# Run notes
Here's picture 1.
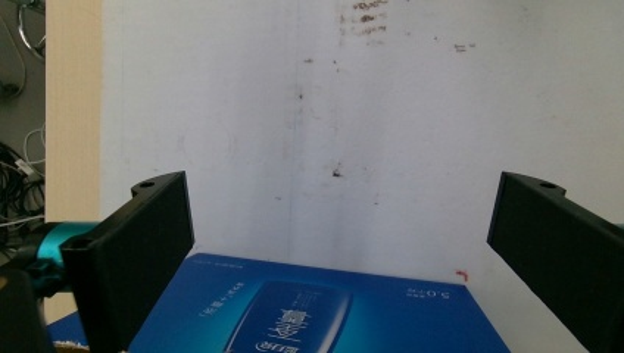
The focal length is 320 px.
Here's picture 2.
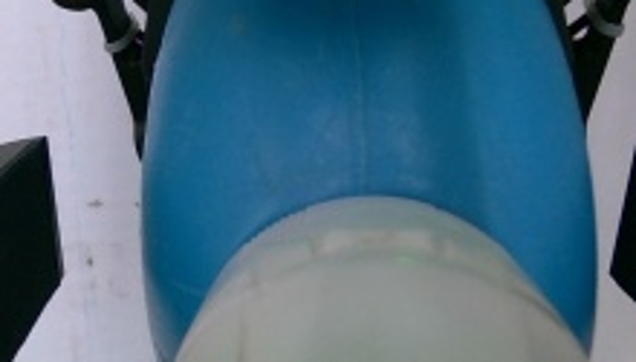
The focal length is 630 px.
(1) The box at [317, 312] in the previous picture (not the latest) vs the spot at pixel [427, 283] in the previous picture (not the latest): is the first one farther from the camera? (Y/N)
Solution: N
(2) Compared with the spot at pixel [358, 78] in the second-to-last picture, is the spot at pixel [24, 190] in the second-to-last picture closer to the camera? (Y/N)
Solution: N
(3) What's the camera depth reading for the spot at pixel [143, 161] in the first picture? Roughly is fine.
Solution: 318mm
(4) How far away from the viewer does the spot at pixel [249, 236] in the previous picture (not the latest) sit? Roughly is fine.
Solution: 300mm
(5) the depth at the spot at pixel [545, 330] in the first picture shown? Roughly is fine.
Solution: 257mm
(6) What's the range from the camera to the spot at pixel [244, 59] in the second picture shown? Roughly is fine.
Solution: 91mm
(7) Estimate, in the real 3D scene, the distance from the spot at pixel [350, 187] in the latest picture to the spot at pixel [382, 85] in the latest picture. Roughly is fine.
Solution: 16mm
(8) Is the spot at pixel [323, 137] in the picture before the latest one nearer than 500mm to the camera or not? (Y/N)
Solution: Y
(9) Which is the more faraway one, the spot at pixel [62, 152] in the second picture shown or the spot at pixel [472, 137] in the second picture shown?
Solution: the spot at pixel [62, 152] in the second picture shown
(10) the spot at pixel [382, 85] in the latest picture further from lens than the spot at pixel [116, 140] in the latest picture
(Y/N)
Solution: N
